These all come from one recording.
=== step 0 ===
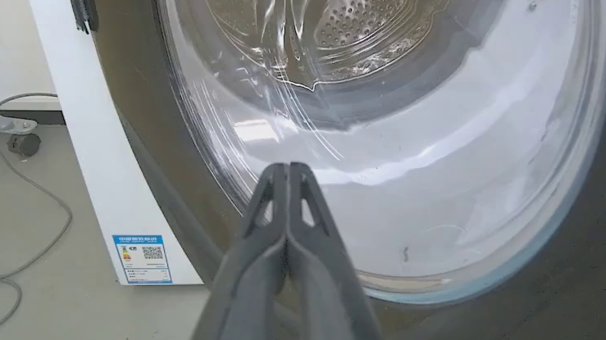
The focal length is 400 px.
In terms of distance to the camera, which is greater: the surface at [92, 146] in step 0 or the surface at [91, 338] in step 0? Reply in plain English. Of the pair the surface at [92, 146] in step 0 and the surface at [91, 338] in step 0, the one farther out is the surface at [91, 338] in step 0.
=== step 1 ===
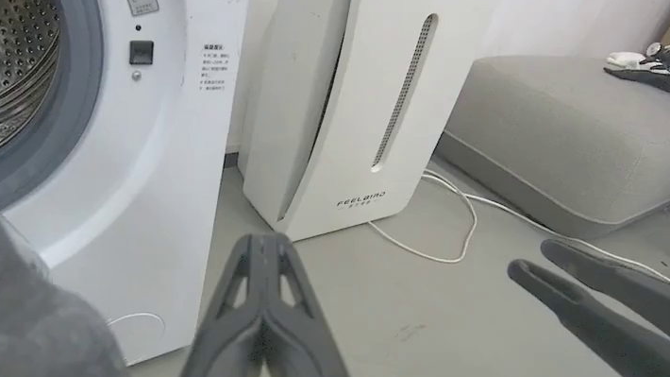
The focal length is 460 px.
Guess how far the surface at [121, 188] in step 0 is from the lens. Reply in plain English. The surface at [121, 188] in step 0 has a depth from the camera of 503 mm.
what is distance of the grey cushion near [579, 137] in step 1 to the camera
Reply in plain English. The camera is separated from the grey cushion near [579, 137] in step 1 by 1223 mm.
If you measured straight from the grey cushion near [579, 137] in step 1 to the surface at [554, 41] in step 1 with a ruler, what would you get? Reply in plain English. The distance separating the grey cushion near [579, 137] in step 1 and the surface at [554, 41] in step 1 is roughly 666 mm.
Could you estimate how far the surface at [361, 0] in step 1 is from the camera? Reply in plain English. The distance between the camera and the surface at [361, 0] in step 1 comes out to 723 mm.
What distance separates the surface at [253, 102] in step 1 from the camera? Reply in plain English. Along the camera's viewing axis, the surface at [253, 102] in step 1 is 1093 mm out.
